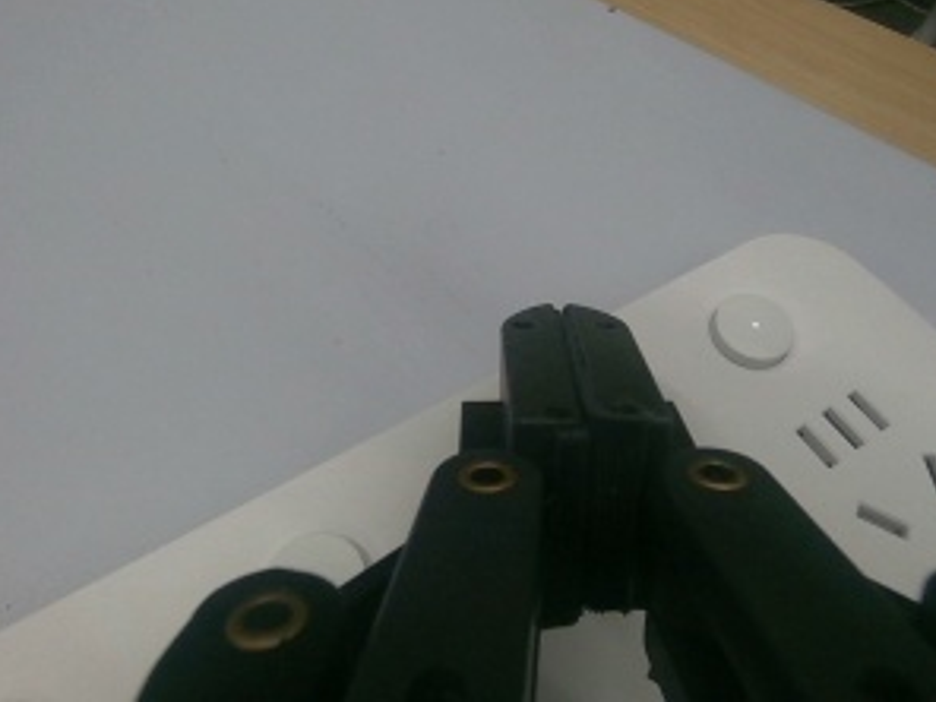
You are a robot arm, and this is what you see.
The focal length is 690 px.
Query: Can I get the width of the round button at pixel [754, 330]?
Result: 1.5 centimetres.
Query: Using depth, how far is the power strip at pixel [823, 418] from the round button at pixel [754, 330]?
Result: 1.9 centimetres.
